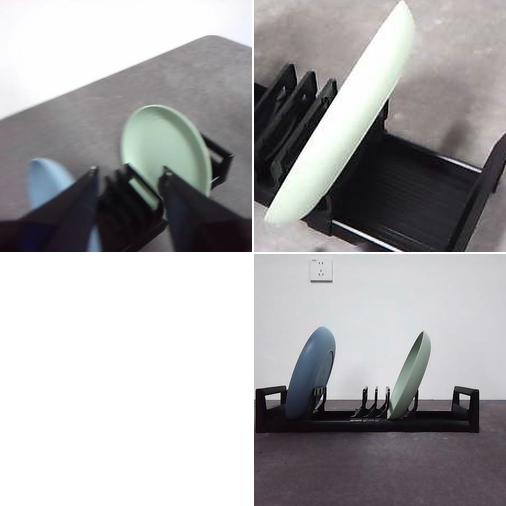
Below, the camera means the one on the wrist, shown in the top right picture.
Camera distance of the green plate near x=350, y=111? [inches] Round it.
12 inches.
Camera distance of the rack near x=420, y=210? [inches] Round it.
18 inches.
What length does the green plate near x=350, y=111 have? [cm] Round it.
17 centimeters.
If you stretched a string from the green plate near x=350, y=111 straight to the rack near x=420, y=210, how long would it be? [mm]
183 millimeters.
